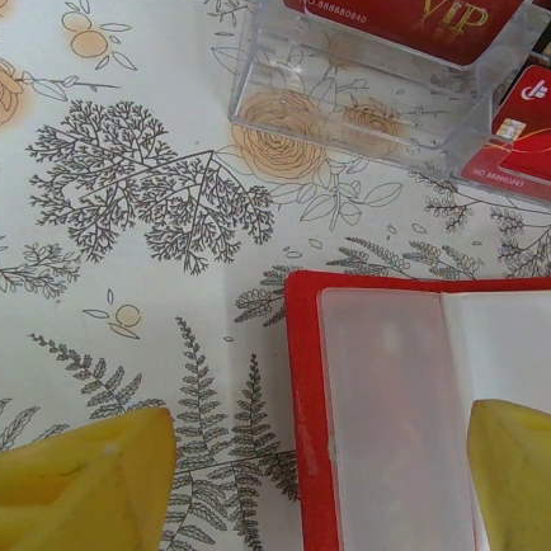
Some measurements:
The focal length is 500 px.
Input: Do I correct left or right to get aligned with the card holder at (448, 373)? Tell me briefly.
Output: Looks like right.
Input: Tell me whether the jaws would still fall short of the card holder at (448, 373) once pushed 1 in along their axis.
Output: Yes.
